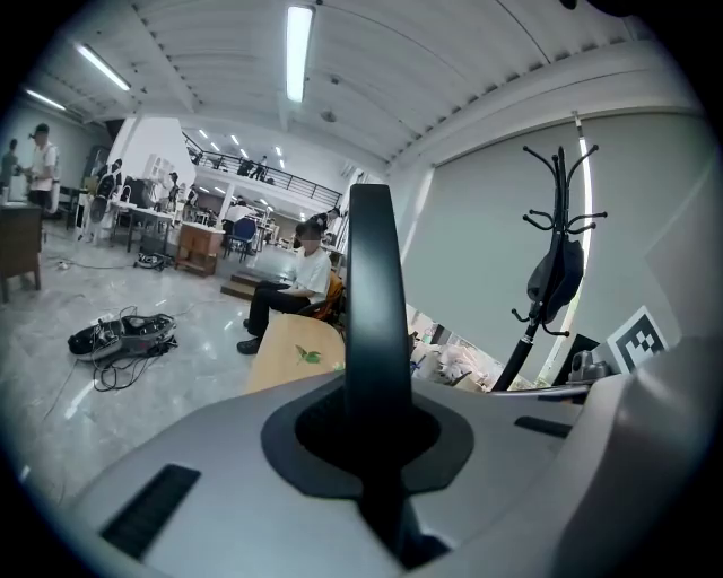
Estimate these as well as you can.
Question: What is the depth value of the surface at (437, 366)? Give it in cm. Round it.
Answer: Looks like 106 cm.

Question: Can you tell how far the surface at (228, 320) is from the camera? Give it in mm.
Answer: Roughly 1574 mm from the viewpoint.

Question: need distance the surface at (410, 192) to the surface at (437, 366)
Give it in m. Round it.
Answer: About 2.04 m apart.

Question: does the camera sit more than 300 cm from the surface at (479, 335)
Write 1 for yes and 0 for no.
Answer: 0

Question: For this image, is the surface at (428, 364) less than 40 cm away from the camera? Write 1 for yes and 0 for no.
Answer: 0

